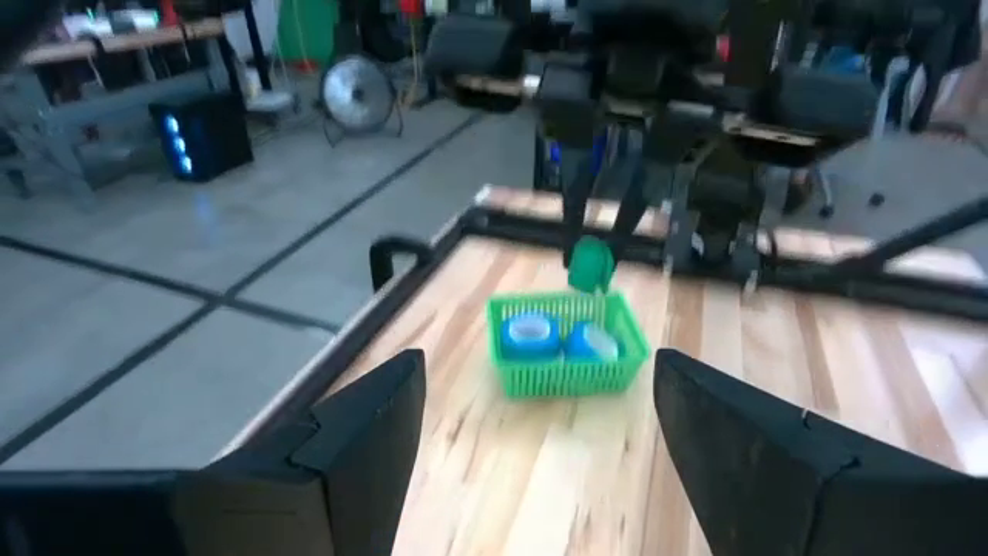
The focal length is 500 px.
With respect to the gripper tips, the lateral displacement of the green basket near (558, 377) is 4.8cm right.
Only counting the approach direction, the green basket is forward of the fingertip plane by 32.8cm.
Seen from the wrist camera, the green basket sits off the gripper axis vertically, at 19.6cm down.
